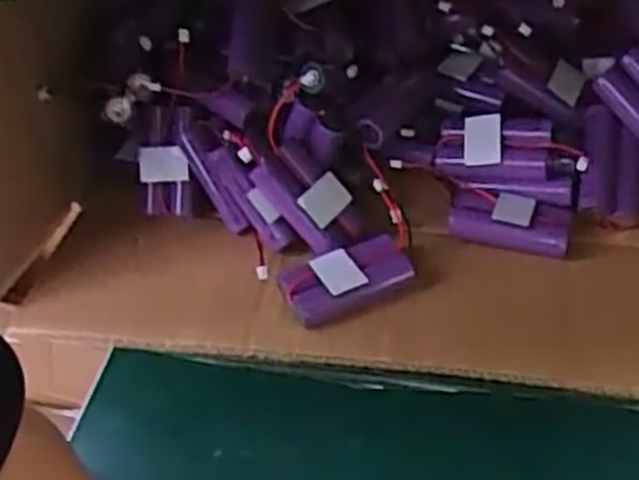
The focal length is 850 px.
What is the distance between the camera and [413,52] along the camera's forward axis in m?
0.55

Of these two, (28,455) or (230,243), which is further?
(230,243)

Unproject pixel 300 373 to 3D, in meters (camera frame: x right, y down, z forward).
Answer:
(-0.009, 0.068, 0.431)

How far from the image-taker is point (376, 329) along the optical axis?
1.430 feet

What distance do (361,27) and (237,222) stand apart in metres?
0.14

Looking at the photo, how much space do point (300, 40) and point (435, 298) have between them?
0.570ft

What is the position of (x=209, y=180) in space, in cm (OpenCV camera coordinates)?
(-6.3, -3.4, 49.3)

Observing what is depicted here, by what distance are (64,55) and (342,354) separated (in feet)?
0.74

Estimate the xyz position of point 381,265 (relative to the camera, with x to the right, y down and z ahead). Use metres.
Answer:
(0.033, 0.014, 0.453)

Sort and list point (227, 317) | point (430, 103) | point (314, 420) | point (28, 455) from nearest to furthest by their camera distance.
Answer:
point (28, 455) < point (314, 420) < point (227, 317) < point (430, 103)

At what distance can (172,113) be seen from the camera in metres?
0.51

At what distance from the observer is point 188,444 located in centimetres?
41.1

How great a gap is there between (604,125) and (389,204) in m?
0.14

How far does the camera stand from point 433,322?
0.43m

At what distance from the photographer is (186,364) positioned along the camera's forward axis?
0.45 metres

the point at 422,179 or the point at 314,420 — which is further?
the point at 422,179

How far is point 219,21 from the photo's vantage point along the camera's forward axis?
50.9cm

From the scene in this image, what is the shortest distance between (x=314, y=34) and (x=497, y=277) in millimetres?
174

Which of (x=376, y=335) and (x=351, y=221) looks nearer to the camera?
(x=376, y=335)

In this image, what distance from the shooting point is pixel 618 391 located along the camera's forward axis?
40.3 cm

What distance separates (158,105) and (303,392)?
195 mm

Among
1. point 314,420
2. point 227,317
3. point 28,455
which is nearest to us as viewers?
point 28,455

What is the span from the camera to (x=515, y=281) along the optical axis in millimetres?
449
